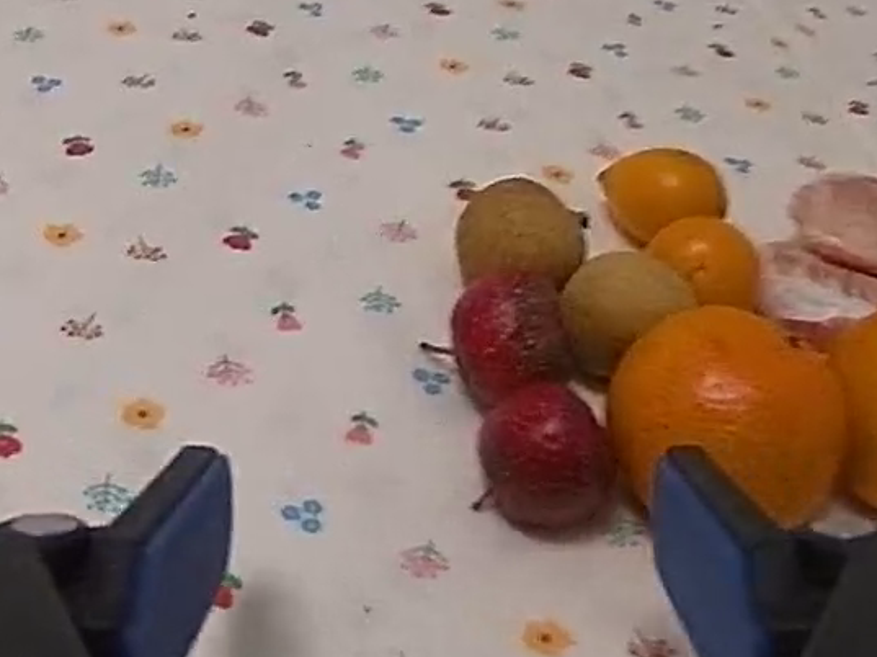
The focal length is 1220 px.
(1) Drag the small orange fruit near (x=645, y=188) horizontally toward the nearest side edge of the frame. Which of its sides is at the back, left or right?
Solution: Left
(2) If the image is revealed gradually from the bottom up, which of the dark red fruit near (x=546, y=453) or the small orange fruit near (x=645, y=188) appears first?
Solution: The dark red fruit
